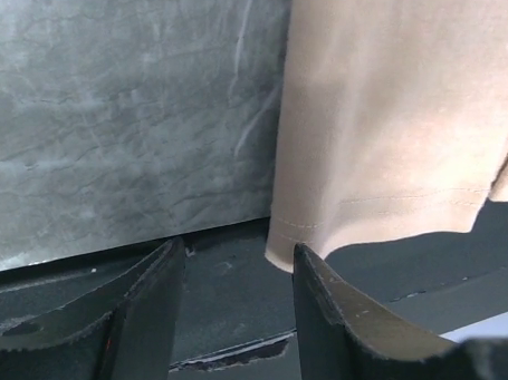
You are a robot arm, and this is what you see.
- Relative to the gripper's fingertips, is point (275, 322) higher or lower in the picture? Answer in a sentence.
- In the picture, point (275, 322) appears lower than the gripper's fingertips.
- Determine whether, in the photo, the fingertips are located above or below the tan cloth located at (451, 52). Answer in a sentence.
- In the photo, the fingertips are below the tan cloth located at (451, 52).
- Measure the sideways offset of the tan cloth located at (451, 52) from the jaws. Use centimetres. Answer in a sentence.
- The side-to-side move that centers the gripper on the tan cloth is 7 cm right.
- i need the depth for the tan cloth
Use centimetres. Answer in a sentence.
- The tan cloth has a depth from the camera of 14 cm.
